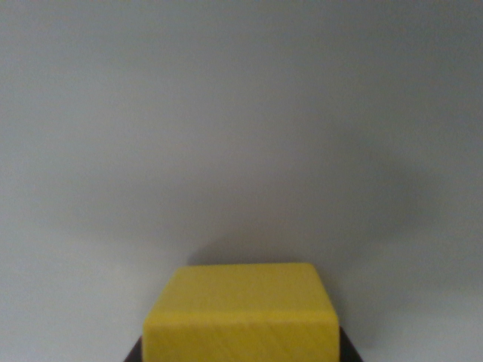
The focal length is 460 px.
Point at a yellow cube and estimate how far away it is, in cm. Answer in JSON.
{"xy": [240, 312], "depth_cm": 10.1}
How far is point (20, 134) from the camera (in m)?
0.145
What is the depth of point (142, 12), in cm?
13.9
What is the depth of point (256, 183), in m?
0.143
